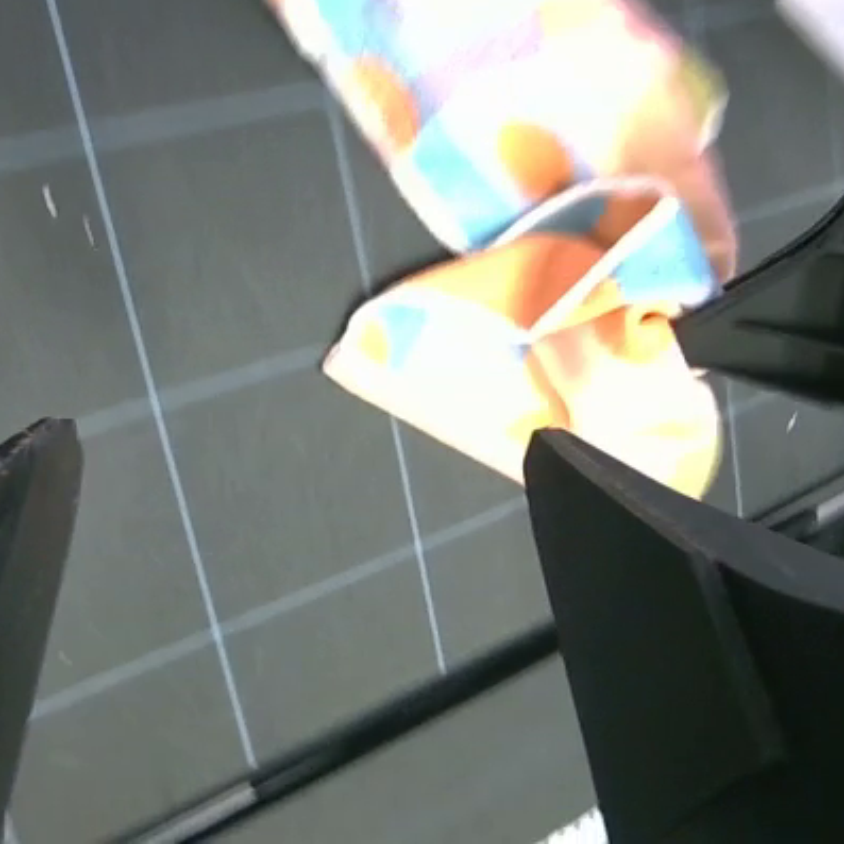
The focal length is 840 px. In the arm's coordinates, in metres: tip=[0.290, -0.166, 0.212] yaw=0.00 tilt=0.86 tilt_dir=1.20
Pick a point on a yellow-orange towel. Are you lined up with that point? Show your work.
Yellow-orange towel: pixel (543, 122)
Spot straight below the gripper: (107, 338)
Error right in the image: about 0.194 m
Error up in the image: about 0.094 m
Image right, in the arm's axes = (cos(yaw), sin(yaw)) = (cos(0.00), sin(0.00)) = (1.000, 0.000)
Image up, in the arm's axes = (-sin(yaw), cos(yaw)) = (0.000, 1.000)
Move = error right * image right + error up * image up = 0.194 * (1.000, 0.000) + 0.094 * (0.000, 1.000) = (0.194, 0.094) m
Goal = tip + move = (0.290, -0.166) + (0.194, 0.094) = (0.484, -0.072) m
Length of the move = sqrt(0.194^2 + 0.094^2) = 0.216 m
Lined up (within 0.02 m)? 0.216 >= 0.02, so no
